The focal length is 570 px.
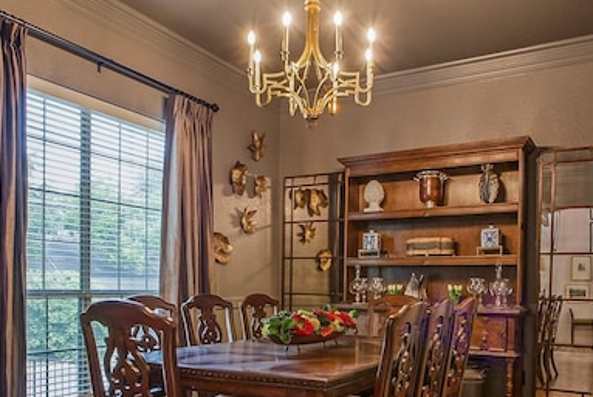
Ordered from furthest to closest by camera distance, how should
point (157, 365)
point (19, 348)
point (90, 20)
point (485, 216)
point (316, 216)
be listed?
point (316, 216)
point (485, 216)
point (90, 20)
point (19, 348)
point (157, 365)

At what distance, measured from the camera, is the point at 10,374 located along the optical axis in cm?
311

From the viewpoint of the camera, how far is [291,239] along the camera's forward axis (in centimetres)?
578

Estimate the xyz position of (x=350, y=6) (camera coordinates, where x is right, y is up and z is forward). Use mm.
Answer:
(379, 1332, 4059)

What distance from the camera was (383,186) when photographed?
17.7 feet

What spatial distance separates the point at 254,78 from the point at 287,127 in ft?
10.0

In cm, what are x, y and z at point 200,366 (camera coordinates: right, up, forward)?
(-39, -69, 231)

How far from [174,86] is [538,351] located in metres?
3.63

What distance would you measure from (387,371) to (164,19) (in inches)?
130

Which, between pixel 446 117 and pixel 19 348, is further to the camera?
pixel 446 117

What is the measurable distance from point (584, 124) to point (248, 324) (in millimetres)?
3098

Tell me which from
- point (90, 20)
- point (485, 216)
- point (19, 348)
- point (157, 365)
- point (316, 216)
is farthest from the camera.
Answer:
point (316, 216)

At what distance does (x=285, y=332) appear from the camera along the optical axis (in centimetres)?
266

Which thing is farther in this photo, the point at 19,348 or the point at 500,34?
the point at 500,34

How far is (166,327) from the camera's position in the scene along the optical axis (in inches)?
72.2

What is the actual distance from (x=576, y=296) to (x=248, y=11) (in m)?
3.27

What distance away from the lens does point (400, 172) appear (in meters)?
5.24

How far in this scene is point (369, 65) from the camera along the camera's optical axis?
2.89 m

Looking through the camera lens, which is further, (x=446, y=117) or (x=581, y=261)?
(x=446, y=117)

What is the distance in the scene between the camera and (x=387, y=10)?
13.5 feet

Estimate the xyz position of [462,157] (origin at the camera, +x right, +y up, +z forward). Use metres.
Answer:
(1.38, 0.34, 4.75)

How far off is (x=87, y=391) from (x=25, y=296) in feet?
3.04

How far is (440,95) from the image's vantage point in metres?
5.23
